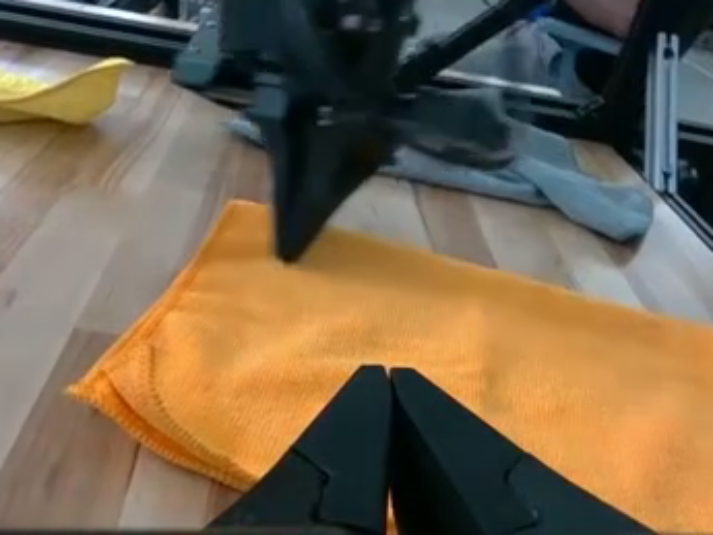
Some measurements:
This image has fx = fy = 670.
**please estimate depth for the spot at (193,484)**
23.6 cm.

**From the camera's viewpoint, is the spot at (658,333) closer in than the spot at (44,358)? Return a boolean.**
False

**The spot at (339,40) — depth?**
30.6 cm.

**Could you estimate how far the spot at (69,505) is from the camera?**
21.9 cm.

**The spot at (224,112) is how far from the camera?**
56.3 cm.

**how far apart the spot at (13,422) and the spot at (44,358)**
3.8 cm.

